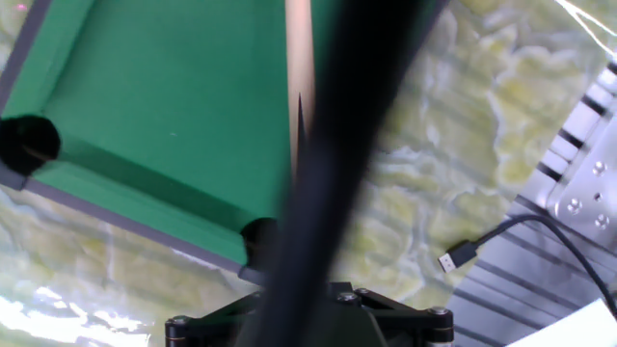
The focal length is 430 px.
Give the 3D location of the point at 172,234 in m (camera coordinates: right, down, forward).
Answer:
(-0.099, 0.039, 0.308)

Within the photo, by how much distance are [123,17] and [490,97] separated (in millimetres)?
317

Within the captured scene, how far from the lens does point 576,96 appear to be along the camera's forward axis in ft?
1.410

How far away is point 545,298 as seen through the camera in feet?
1.648

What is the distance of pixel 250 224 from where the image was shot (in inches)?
13.36

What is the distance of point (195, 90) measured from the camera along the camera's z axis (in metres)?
0.302

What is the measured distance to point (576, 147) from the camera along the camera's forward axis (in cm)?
44.9

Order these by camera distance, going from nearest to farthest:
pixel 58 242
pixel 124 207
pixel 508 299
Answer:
pixel 124 207
pixel 58 242
pixel 508 299

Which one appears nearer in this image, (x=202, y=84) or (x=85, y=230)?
(x=202, y=84)

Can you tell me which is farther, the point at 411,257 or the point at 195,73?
the point at 411,257

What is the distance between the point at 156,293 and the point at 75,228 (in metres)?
0.090

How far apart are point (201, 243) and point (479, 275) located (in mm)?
309

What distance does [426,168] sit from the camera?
41.8 cm

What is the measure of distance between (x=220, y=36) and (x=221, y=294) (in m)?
0.237

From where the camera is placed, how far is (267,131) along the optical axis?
321mm

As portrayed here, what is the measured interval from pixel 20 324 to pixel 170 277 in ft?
0.437

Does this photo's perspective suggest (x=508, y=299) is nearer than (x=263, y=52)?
No

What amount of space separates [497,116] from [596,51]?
0.115 m

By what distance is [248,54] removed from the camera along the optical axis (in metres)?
0.303

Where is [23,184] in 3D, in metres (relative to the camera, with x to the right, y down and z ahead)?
(-0.184, 0.003, 0.279)

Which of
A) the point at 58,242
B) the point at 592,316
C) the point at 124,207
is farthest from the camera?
the point at 592,316

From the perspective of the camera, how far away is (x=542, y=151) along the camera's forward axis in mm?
441

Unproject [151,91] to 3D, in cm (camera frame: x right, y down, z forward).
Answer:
(-10.9, -6.0, 29.6)
